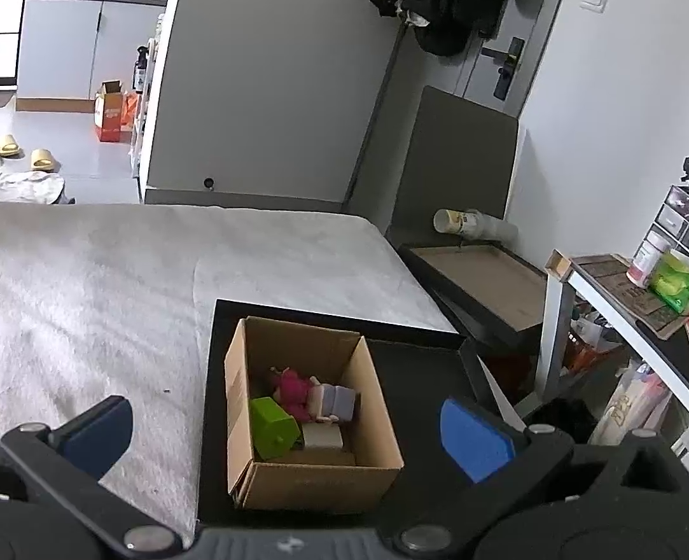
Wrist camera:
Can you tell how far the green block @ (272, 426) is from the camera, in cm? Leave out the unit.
38.2
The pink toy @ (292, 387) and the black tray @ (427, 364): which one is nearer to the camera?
pink toy
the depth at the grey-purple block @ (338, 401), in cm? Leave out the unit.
43.3
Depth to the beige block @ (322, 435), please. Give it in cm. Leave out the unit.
42.3
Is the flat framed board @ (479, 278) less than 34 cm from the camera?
No
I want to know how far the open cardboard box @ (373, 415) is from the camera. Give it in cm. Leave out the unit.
41.2
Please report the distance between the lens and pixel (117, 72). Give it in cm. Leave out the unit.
243.0
